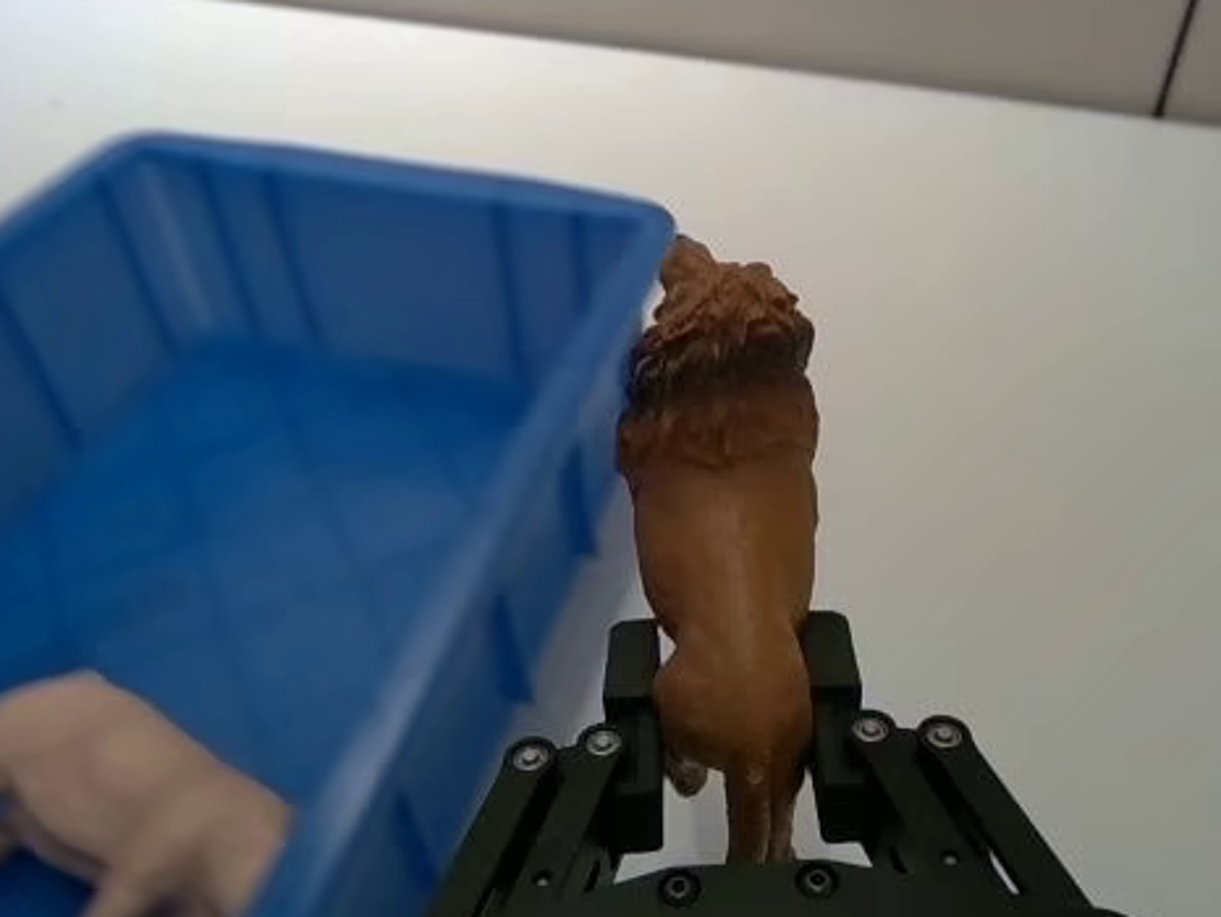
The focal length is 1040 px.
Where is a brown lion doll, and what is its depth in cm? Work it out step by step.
Position in the image: (721, 467)
Endpoints: (709, 770), (722, 262)
Size in pixels = sqrt((722 - 709)^2 + (770 - 262)^2) = 508 px
Real size: about 8.0 cm
Distance from the camera = focal length * real size / size in pixels = 1040 * 8.0 / 508 = 16.4 cm
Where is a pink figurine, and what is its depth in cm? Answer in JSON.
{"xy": [90, 803], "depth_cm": 19.0}
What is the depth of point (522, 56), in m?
0.514
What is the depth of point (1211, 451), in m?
0.319
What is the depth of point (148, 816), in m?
0.189
